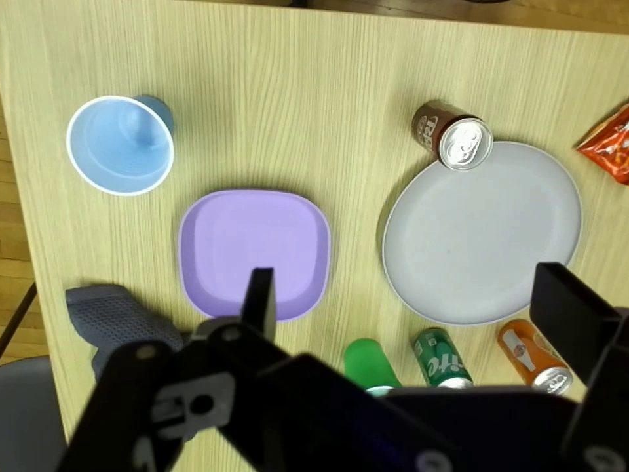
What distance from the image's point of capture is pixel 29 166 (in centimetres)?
55.2

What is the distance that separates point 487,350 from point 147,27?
0.608 meters

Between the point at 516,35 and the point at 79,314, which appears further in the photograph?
the point at 79,314

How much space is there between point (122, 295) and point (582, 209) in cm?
60.1

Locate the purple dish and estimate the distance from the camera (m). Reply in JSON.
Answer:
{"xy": [255, 242], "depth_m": 0.607}

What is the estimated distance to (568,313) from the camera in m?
0.140

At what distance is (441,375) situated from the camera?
1.990 ft

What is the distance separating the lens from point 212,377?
11.3 cm

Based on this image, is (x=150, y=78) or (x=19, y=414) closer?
(x=150, y=78)

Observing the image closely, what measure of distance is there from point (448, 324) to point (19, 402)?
2.983 feet

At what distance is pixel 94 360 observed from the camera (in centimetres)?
63.4

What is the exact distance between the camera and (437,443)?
0.074m

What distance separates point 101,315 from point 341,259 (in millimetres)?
305

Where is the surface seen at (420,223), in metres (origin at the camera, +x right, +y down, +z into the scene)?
(0.136, -0.016, 0.615)

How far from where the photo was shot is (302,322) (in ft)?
2.164

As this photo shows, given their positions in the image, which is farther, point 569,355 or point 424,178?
point 424,178

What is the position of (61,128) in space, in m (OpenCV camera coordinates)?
(-0.283, -0.120, 0.537)

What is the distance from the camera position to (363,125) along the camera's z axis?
0.558 meters
